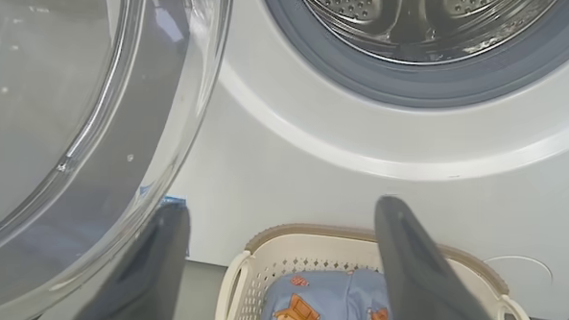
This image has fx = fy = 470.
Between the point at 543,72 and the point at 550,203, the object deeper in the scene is the point at 550,203.
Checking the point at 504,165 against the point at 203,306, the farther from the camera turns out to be the point at 203,306.
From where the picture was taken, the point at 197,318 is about 58.8 cm away.
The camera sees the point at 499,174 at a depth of 47.1 cm.
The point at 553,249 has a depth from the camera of 52.3 cm.
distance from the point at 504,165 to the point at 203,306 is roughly 38.6 cm
